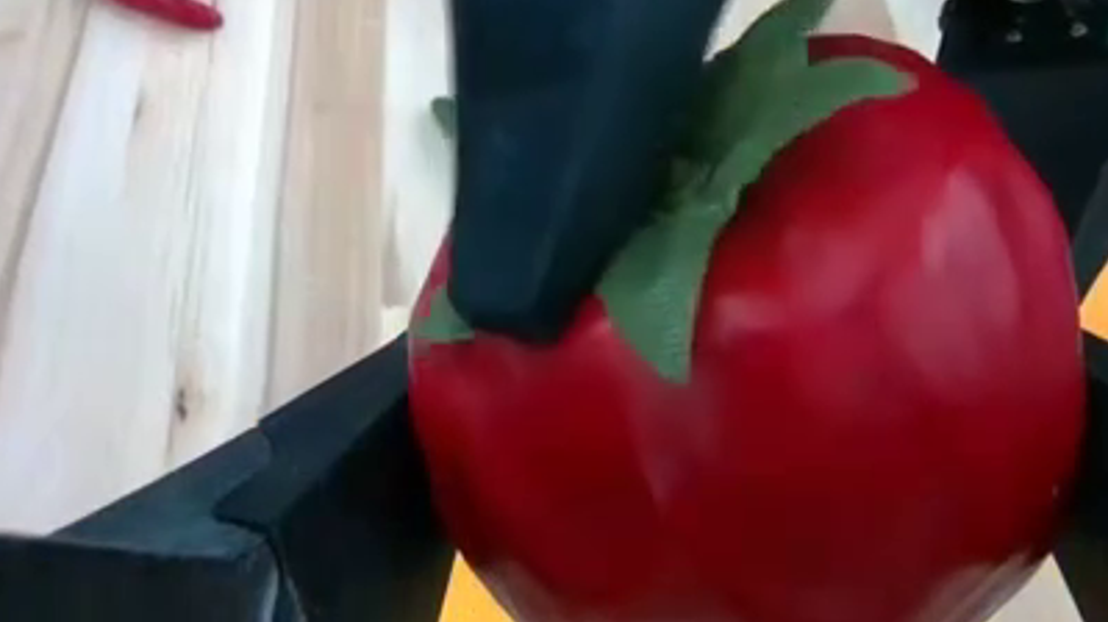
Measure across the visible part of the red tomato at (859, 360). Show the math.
Actual span ≈ 5.7 cm
Edge pixels: (518, 620), (1053, 213)
Span in the image = sqrt((1053 - 518)^2 + (620 - 213)^2) = 672 px
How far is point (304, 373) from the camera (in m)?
0.280
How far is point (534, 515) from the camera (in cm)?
7.1
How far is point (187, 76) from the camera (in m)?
0.333
